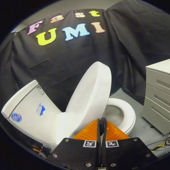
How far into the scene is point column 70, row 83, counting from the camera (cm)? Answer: approx. 111.7 cm
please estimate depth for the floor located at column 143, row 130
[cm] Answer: approx. 44.2 cm
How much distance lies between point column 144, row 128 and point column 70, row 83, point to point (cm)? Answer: approx. 114.8 cm
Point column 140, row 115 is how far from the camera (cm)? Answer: approx. 63.5 cm
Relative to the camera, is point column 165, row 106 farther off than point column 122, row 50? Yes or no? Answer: no
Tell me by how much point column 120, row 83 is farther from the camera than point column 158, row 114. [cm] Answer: approx. 97.8 cm
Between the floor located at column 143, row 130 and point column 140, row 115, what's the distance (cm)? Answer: approx. 23.9 cm
